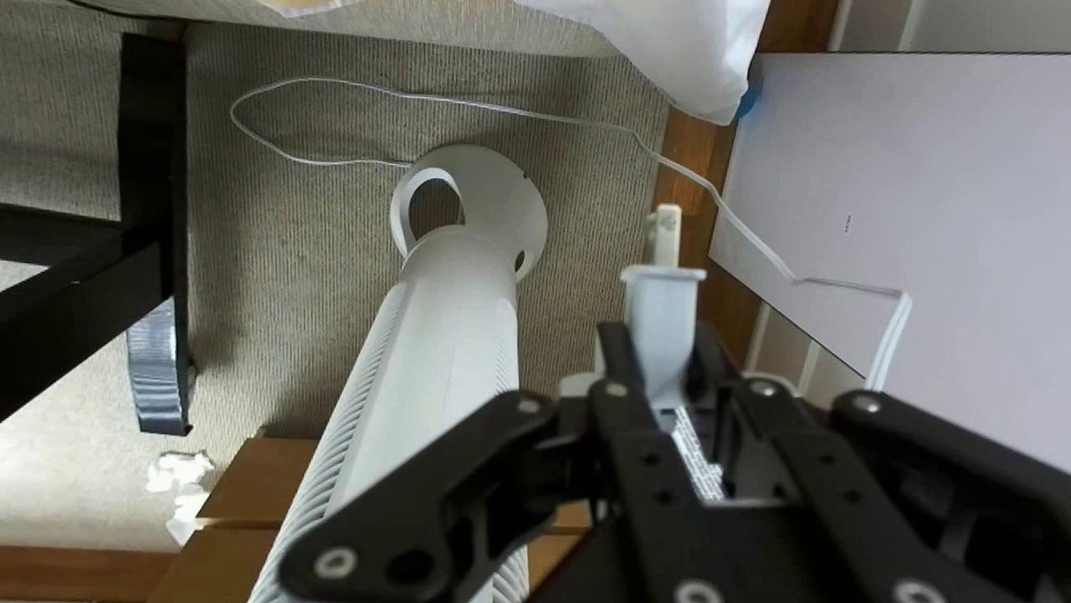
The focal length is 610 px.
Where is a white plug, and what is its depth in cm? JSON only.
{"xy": [661, 305], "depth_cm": 15.4}
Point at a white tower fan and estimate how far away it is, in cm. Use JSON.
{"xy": [443, 335], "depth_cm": 49.7}
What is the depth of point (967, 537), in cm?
10.3
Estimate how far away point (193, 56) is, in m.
0.939
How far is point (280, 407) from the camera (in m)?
1.177
